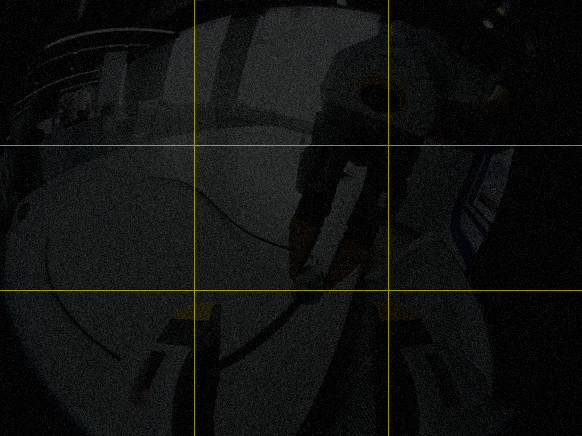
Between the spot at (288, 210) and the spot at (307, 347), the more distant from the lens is the spot at (288, 210).
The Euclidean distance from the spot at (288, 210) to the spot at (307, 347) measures 358 mm.
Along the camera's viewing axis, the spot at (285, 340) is 226 mm out.
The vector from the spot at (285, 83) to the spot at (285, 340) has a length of 2916 mm.
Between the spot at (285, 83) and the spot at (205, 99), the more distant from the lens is the spot at (205, 99).
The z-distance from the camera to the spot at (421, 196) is 2013 mm.
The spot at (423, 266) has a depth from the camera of 253 mm.
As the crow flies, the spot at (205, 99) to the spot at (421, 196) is 3930 mm.
